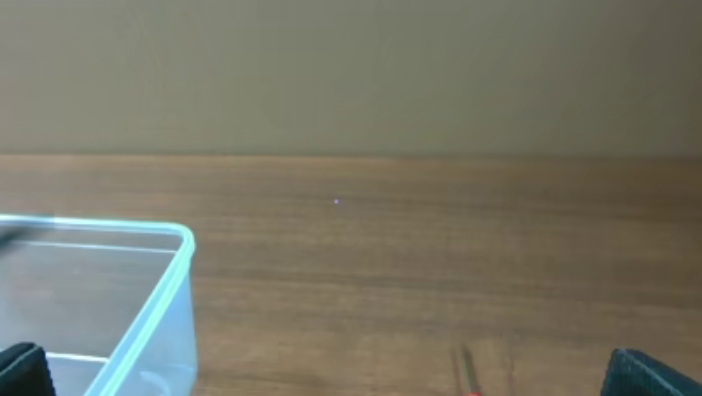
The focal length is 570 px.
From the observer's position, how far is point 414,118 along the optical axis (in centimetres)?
62.4

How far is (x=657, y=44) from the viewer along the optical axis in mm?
570

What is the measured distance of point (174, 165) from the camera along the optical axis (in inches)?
24.89

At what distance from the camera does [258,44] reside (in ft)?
1.958

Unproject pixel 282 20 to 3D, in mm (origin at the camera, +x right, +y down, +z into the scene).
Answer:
(-72, -186, 583)

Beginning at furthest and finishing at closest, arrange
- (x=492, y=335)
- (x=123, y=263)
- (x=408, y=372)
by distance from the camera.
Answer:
(x=492, y=335) → (x=408, y=372) → (x=123, y=263)

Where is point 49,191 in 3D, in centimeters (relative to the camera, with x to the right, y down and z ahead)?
(-31.5, -0.6, 58.1)

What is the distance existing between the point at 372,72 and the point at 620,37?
0.252m

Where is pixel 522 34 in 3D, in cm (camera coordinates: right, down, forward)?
(17.3, -16.6, 57.3)

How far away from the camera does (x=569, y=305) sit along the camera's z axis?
0.409m

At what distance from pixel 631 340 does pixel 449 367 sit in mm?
122

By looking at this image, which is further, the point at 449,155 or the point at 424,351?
the point at 449,155

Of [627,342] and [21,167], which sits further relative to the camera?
[21,167]

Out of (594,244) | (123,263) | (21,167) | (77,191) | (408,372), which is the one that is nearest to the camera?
(123,263)

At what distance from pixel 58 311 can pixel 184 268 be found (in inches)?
4.72

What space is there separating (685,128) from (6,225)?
2.069ft

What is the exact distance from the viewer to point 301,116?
0.632 metres

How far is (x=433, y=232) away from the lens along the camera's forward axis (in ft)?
1.628

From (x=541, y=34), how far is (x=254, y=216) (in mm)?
339

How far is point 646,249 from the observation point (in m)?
0.467

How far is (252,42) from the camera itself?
596 mm

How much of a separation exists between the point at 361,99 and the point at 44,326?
38.3 centimetres

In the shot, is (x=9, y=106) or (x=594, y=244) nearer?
(x=594, y=244)
